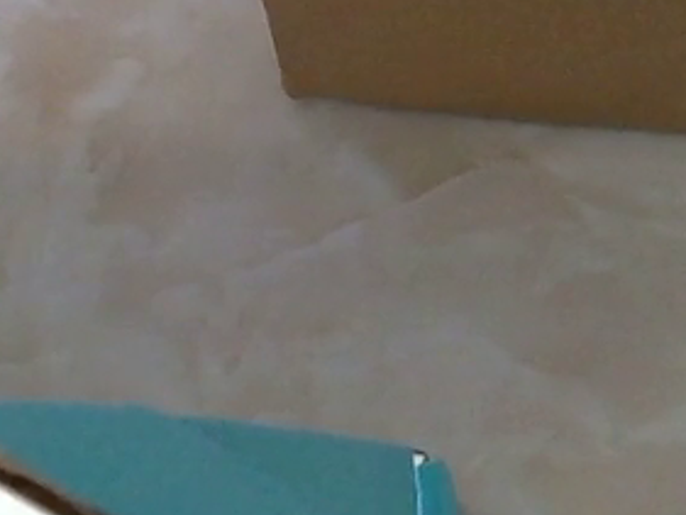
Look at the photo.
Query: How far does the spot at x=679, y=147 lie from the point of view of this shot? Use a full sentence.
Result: The spot at x=679, y=147 appears at a camera distance of 23.6 cm.
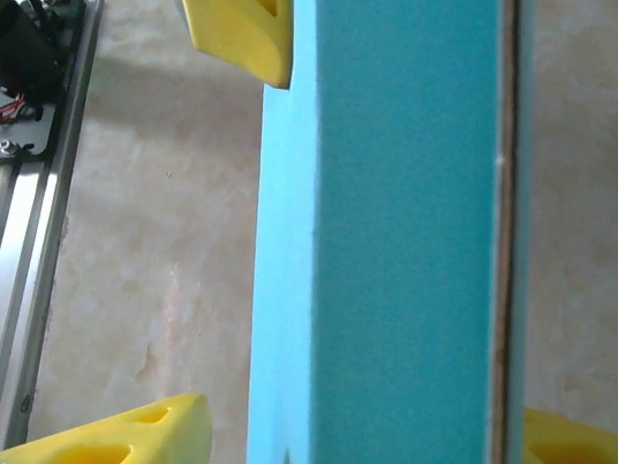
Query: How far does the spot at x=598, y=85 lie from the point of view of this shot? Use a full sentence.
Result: The spot at x=598, y=85 appears at a camera distance of 37.4 cm.
